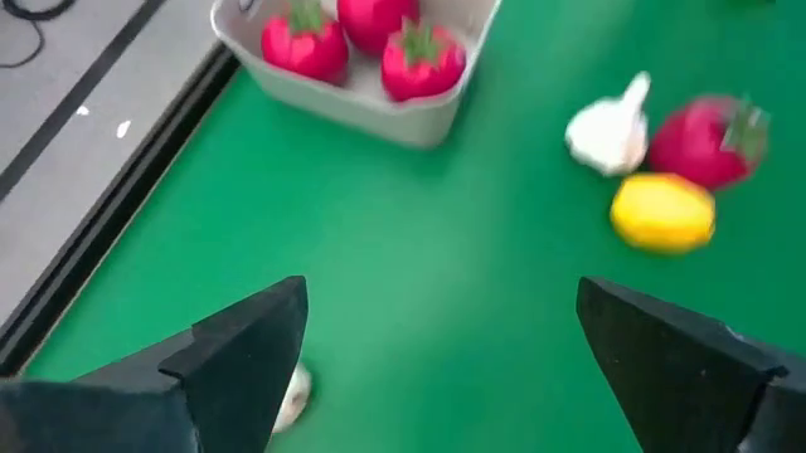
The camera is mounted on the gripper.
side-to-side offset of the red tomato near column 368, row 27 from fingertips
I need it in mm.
42 mm to the left
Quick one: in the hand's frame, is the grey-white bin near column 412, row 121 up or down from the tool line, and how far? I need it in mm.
28 mm up
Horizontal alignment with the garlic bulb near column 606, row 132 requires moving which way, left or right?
right
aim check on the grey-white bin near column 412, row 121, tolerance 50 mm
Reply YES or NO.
YES
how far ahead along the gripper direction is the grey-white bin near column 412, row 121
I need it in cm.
approx. 21.8 cm
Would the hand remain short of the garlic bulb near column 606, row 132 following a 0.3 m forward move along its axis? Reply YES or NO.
NO
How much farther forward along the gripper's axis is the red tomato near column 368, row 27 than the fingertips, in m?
approx. 0.264 m
